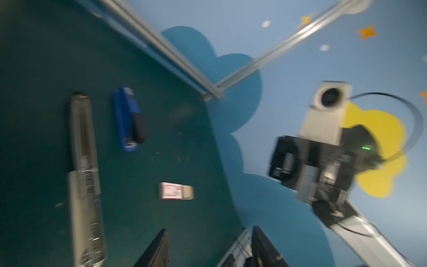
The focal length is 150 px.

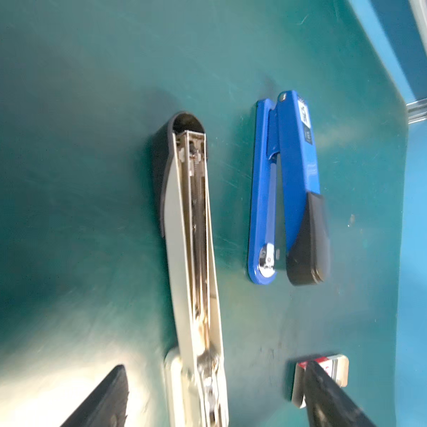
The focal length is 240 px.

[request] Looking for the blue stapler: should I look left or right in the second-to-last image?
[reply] Left.
